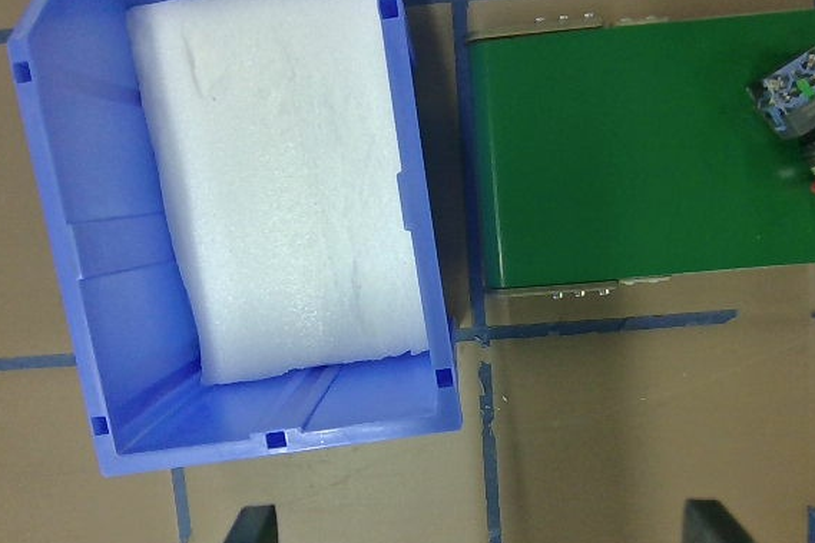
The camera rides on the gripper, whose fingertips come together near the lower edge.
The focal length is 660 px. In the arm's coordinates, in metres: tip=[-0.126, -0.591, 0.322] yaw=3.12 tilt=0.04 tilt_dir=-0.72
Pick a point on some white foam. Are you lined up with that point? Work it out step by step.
White foam: at (265, 88)
Spot straight below the gripper: (458, 319)
Error right in the picture: about -0.125 m
Error up in the picture: about 0.162 m
Picture right, in the arm's axes = (cos(yaw), sin(yaw)) = (cos(3.12), sin(3.12)) = (-1.000, 0.022)
Picture up, in the arm's axes = (-sin(yaw), cos(yaw)) = (-0.022, -1.000)
Move = error right * picture right + error up * picture up = -0.125 * (-1.000, 0.022) + 0.162 * (-0.022, -1.000) = (0.121, -0.165) m
New position = tip + move = (-0.126, -0.591) + (0.121, -0.165) = (-0.005, -0.756) m
Length of the move = sqrt(0.121^2 + (-0.165)^2) = 0.205 m
Lined up (within 0.02 m)? 0.205 >= 0.02, so no
